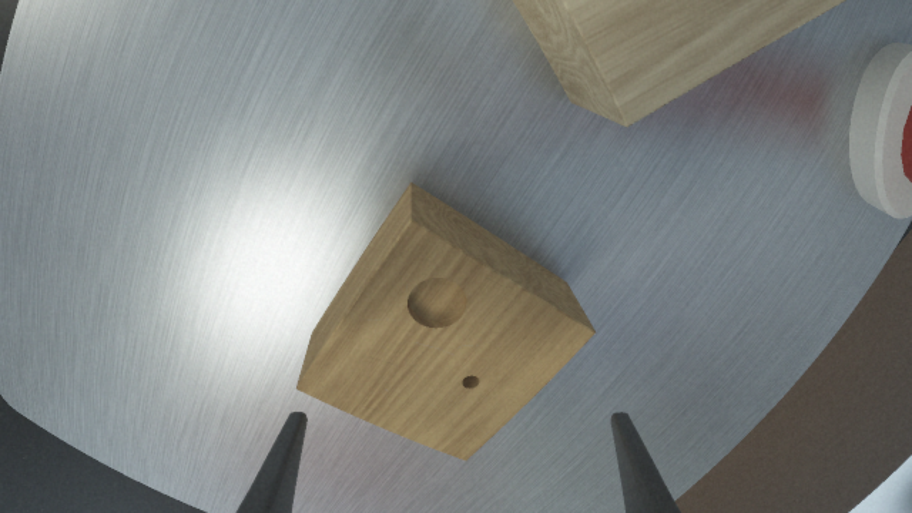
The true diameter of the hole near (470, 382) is 0.6 cm.
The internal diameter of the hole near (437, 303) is 1.8 cm.
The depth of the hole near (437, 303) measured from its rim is 0.5 cm.
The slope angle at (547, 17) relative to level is 90°.
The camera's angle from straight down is 27°.
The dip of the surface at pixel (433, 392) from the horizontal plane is 0°.
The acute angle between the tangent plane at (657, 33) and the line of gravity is 90°.
